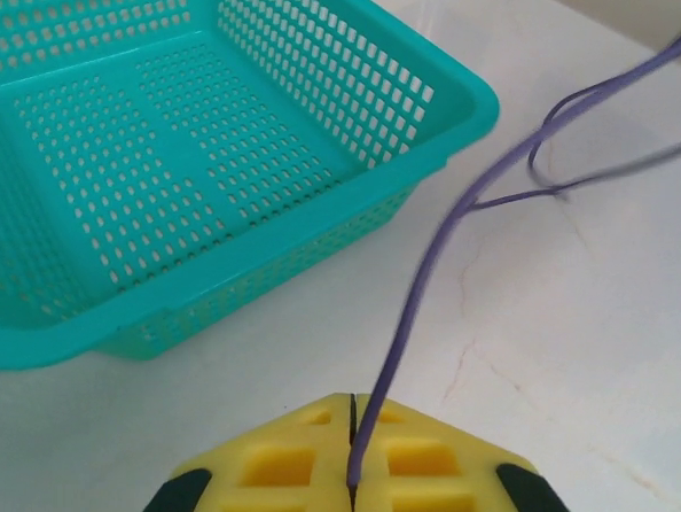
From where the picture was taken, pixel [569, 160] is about 37.3 centimetres away.
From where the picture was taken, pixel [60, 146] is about 32.8 centimetres away.
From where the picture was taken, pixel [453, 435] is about 7.3 centimetres away.
